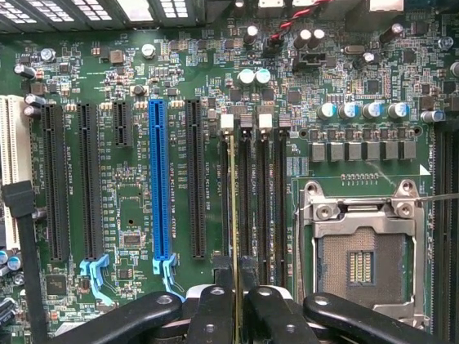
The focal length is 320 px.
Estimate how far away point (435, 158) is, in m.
0.186
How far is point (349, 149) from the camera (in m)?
0.180
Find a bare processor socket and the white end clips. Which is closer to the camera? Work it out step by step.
Bare processor socket: at (361, 265), depth ≈ 18.8 cm
White end clips: at (228, 121), depth ≈ 16.7 cm
Comparison: 16.7 < 18.8
Closer: white end clips
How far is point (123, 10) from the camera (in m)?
0.161
